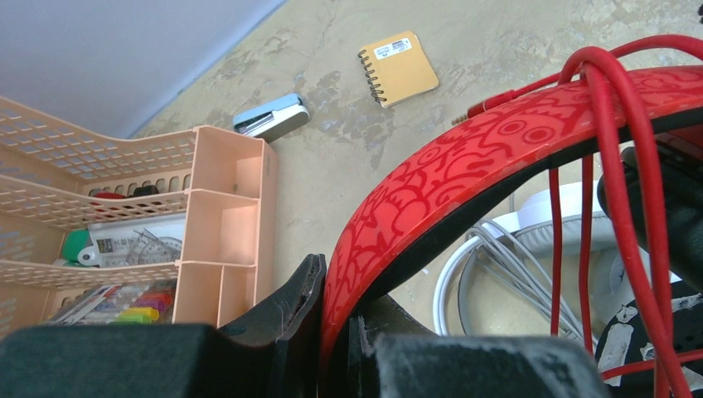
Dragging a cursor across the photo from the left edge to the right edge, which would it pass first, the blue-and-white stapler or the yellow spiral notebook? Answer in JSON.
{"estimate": "the blue-and-white stapler"}
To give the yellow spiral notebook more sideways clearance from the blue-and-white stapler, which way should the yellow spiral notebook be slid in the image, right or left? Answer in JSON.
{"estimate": "right"}
